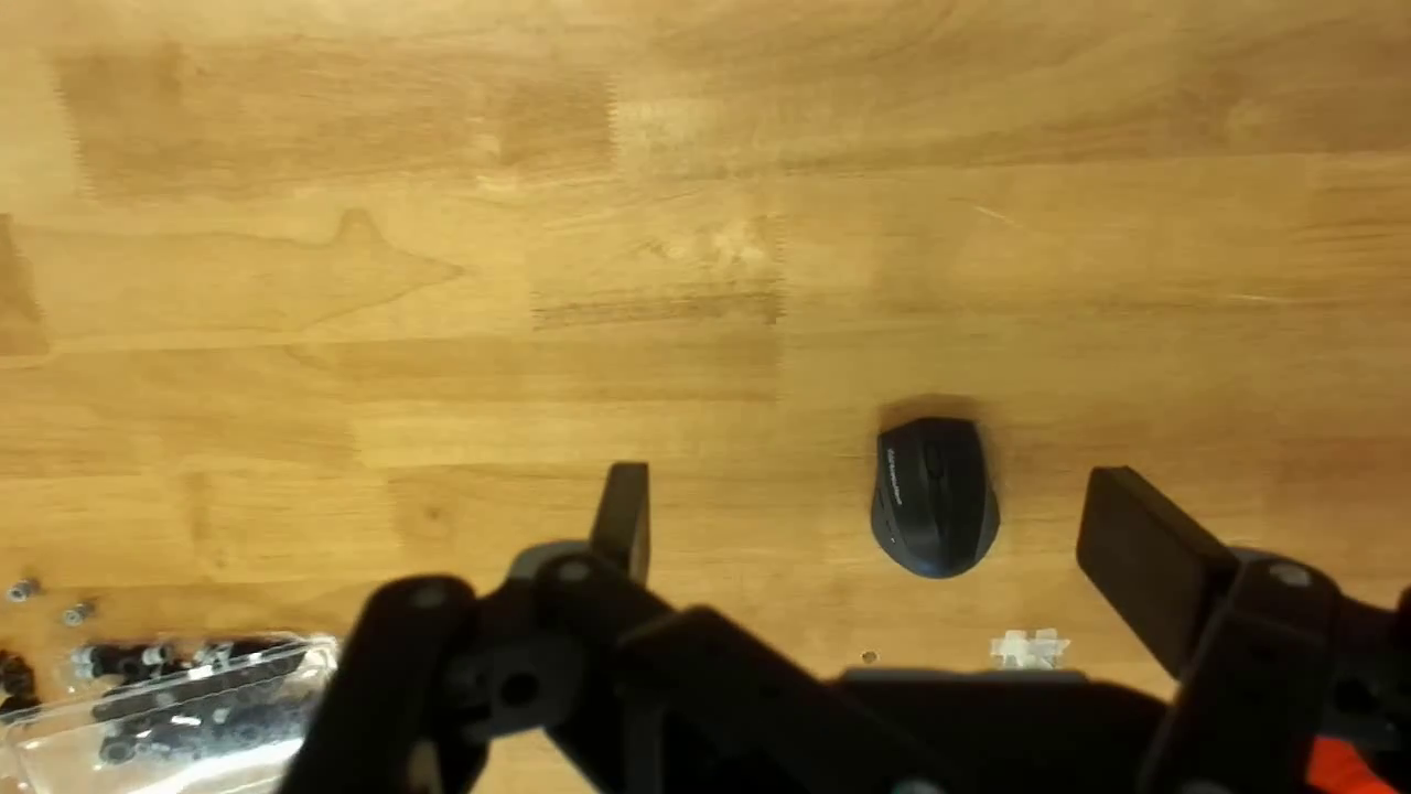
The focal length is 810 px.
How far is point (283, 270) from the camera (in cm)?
43.1
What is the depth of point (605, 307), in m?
0.433
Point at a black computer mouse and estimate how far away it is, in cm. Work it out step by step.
Location: (933, 500)
Edges: (935, 418), (935, 577)
Apparent span = 577 - 418 = 159 px
Physical span ≈ 9.2 cm
Distance = focal length · physical span / apparent span = 810 · 9.2 / 159 = 46.9 cm
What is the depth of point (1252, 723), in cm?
7.9
